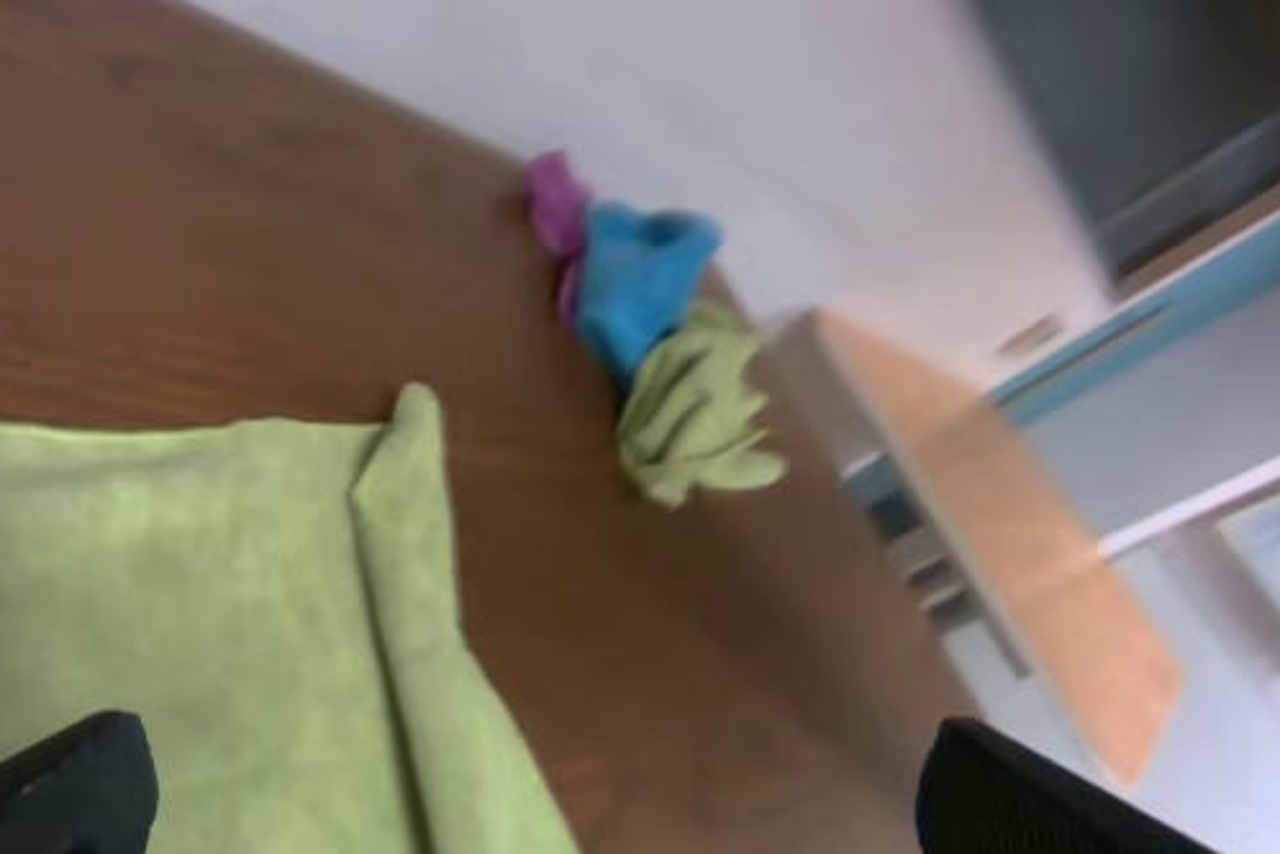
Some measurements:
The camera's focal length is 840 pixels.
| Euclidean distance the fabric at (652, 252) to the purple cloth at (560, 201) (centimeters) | 11.6 |
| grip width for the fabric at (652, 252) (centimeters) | 9.2 |
